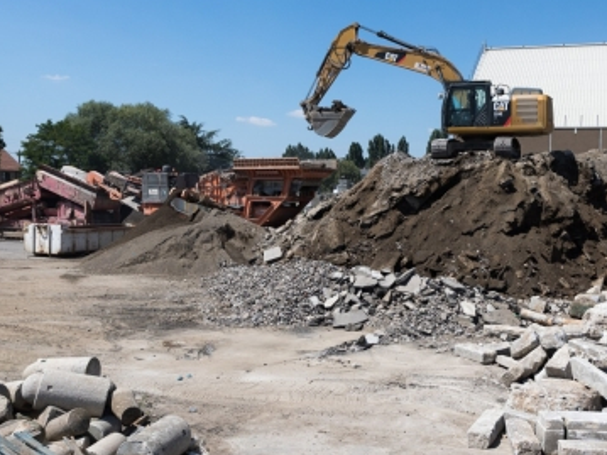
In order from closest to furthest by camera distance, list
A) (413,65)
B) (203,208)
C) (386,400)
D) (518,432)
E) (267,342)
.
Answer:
(518,432), (386,400), (267,342), (413,65), (203,208)

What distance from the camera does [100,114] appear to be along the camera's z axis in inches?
2709

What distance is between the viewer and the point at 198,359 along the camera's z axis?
34.4 feet

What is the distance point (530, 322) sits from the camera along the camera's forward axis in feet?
39.9

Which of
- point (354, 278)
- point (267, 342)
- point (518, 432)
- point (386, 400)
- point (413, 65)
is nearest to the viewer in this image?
point (518, 432)

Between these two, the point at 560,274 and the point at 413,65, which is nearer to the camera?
the point at 560,274

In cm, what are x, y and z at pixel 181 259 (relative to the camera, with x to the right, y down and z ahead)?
(-304, 81, 1880)

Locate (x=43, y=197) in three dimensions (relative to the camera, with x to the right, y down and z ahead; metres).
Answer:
(-9.32, -1.11, 27.32)

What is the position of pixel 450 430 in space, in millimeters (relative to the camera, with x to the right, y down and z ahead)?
(1451, 2003, 7127)

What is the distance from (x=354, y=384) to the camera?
29.2ft

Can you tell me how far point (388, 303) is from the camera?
504 inches

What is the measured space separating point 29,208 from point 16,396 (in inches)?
885

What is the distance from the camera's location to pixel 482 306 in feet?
41.6

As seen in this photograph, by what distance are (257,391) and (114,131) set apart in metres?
57.3

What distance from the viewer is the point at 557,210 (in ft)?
50.4

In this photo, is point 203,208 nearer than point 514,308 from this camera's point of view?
No

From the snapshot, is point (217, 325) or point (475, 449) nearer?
point (475, 449)

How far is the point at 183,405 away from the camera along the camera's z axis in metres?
8.18

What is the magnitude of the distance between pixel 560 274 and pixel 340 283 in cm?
444

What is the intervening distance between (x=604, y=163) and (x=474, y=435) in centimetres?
1536

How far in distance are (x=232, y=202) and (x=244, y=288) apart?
392 inches

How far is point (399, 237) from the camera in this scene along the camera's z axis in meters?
15.5

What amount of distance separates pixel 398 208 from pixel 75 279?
7818 millimetres
